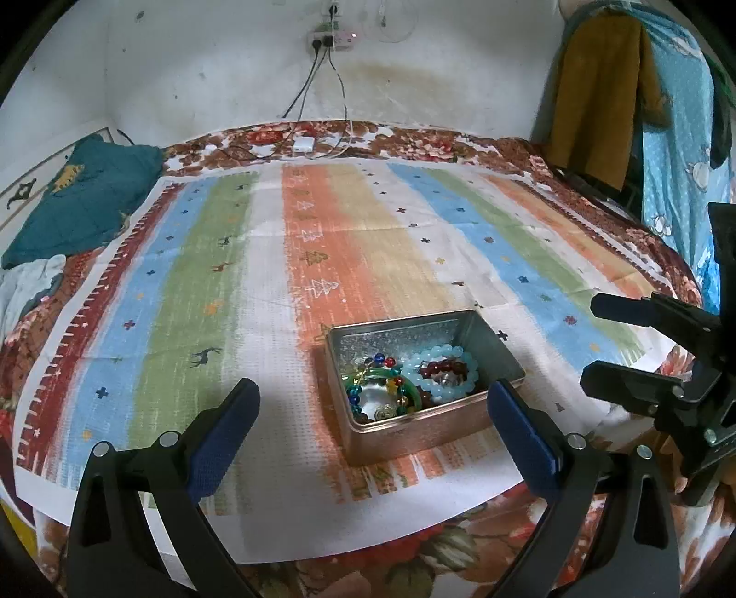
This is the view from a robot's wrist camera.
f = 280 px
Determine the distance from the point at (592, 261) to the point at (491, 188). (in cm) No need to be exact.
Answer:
40 centimeters
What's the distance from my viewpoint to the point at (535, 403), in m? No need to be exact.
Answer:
0.24 meters
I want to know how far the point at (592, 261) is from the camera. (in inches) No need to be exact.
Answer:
21 inches
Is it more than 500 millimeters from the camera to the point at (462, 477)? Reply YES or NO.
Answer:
NO
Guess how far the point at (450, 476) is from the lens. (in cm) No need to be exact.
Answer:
19 centimeters
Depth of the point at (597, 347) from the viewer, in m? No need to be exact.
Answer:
0.31 meters
